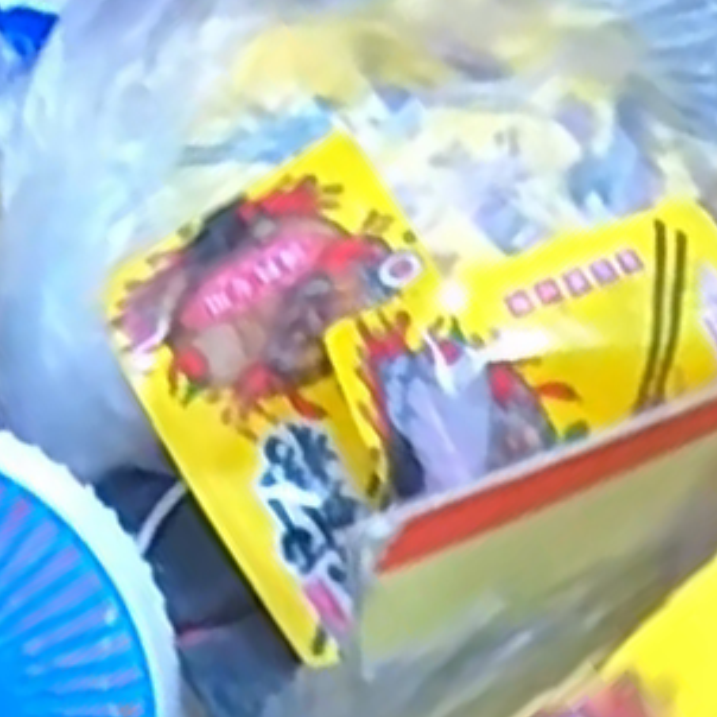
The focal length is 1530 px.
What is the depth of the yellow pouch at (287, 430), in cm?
55.2
